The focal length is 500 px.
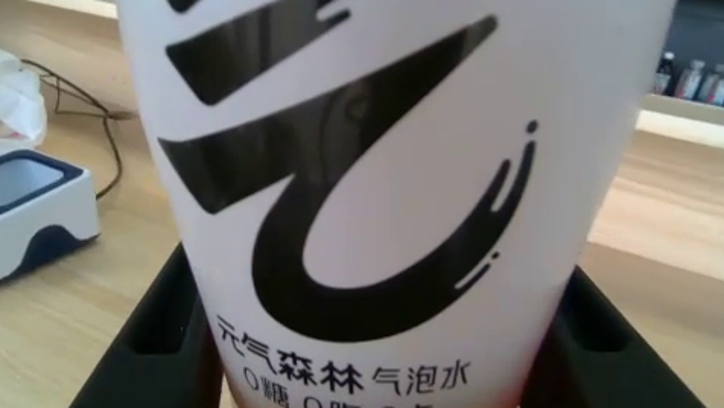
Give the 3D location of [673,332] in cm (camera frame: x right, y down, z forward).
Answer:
(27.8, 11.6, 46.3)

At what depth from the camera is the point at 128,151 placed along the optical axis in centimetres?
64.7

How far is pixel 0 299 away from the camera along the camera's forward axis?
35.5 centimetres

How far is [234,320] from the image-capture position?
7.0 centimetres

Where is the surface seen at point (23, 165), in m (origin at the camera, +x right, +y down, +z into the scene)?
(-0.300, -0.035, 0.420)

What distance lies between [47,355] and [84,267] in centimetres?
10.8

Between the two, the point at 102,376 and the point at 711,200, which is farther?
the point at 711,200

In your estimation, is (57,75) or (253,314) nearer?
(253,314)

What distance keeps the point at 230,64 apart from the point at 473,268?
37 millimetres

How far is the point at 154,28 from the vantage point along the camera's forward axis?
5.2 centimetres

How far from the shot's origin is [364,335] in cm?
6.5

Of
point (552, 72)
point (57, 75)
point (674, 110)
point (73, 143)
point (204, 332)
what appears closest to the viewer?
point (552, 72)

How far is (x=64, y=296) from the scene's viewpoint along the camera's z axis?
1.215 ft

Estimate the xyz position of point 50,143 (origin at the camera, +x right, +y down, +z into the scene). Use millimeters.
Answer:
(-415, -80, 636)

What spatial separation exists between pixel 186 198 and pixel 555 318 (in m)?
0.064

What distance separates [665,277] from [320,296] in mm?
593

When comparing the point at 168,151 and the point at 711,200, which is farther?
the point at 711,200

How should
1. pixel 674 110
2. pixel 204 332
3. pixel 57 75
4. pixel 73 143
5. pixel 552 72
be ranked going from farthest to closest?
pixel 57 75, pixel 73 143, pixel 674 110, pixel 204 332, pixel 552 72

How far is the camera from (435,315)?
0.212 feet

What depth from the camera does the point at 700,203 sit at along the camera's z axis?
1.795 ft

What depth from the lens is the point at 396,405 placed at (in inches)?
2.84

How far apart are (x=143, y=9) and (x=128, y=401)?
51 mm
